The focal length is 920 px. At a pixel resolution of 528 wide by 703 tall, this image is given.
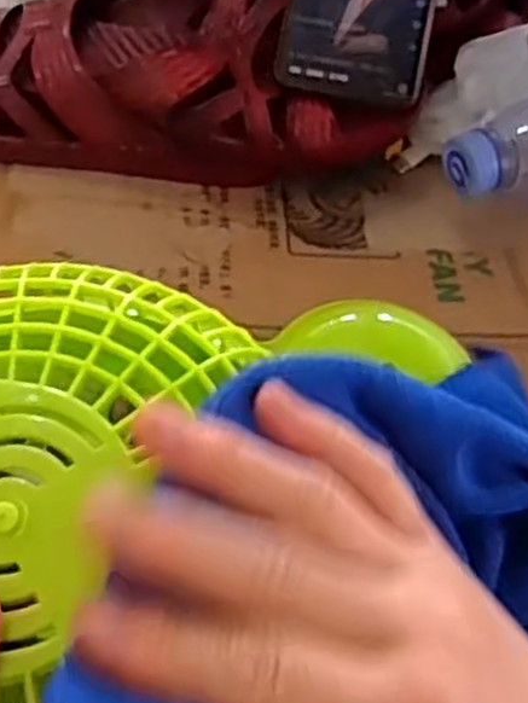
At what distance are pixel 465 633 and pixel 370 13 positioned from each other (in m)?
0.333

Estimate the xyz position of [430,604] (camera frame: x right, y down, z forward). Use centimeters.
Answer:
(4.0, 6.0, 23.7)

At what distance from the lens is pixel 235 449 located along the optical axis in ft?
0.775

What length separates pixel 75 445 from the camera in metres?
0.249

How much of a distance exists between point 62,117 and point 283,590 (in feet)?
1.047

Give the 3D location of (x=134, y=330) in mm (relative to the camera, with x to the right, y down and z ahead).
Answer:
(-38, -6, 270)

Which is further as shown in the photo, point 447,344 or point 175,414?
point 447,344

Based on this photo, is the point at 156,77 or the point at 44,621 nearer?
the point at 44,621

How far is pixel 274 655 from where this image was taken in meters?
0.213

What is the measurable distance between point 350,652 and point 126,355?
0.100 m

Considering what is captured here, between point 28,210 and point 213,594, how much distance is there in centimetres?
30.3

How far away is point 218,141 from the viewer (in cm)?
46.9

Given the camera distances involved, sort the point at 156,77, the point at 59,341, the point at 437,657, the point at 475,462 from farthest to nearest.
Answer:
the point at 156,77
the point at 475,462
the point at 59,341
the point at 437,657

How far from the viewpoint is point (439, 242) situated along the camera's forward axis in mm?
482

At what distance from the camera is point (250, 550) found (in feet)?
0.743

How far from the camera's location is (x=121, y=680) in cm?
20.7

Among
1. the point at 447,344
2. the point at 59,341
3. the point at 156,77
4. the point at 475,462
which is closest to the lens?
the point at 59,341

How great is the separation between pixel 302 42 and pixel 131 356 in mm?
270

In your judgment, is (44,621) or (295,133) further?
(295,133)

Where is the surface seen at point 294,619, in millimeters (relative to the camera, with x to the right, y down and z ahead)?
(6, 60, 219)

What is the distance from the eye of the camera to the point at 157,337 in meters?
0.270

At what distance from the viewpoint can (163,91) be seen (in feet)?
1.498

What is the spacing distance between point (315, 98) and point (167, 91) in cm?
7.7
